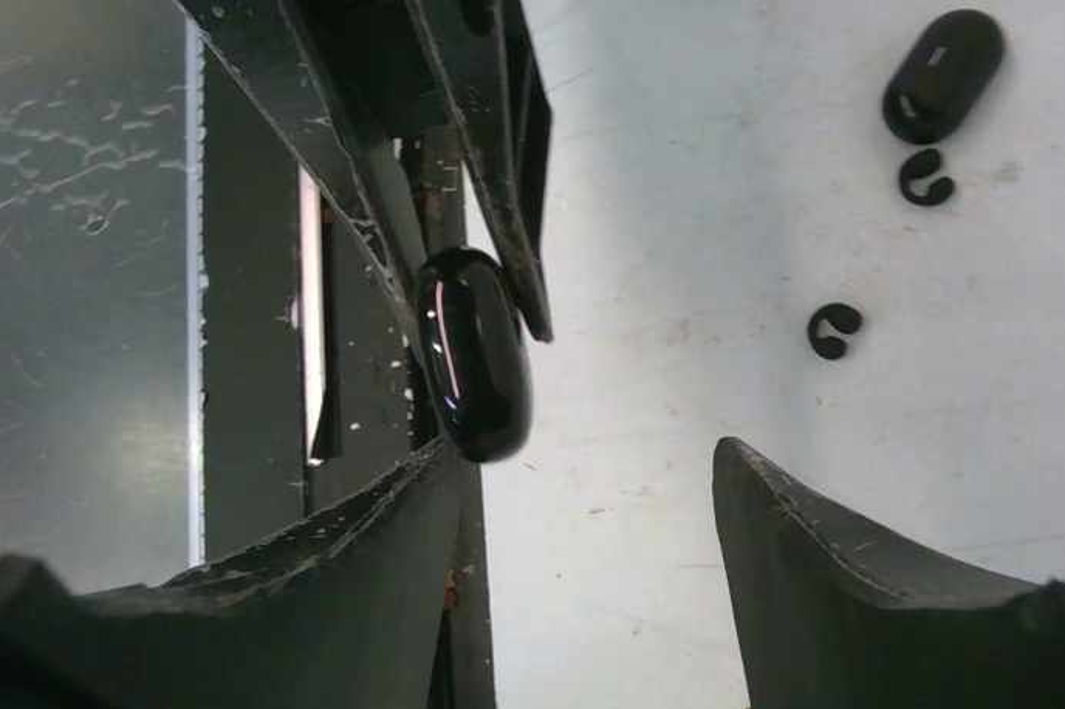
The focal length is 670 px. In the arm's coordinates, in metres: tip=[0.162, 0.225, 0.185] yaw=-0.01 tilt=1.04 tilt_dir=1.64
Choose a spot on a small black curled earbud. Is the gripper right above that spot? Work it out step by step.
Small black curled earbud: at (838, 313)
Going straight down, the gripper lands at: (641, 463)
Error right in the image ≈ 0.094 m
Error up in the image ≈ 0.068 m
Image right, in the arm's axes = (cos(yaw), sin(yaw)) = (cos(-0.01), sin(-0.01)) = (1.000, -0.010)
Image up, in the arm's axes = (-sin(yaw), cos(yaw)) = (0.010, 1.000)
Move = error right * image right + error up * image up = 0.094 * (1.000, -0.010) + 0.068 * (0.010, 1.000) = (0.095, 0.067) m
New position = tip + move = (0.162, 0.225) + (0.095, 0.067) = (0.257, 0.292) m
Length of the move = sqrt(0.095^2 + 0.067^2) = 0.116 m
Lined up (within 0.02 m)? 0.116 >= 0.02, so no
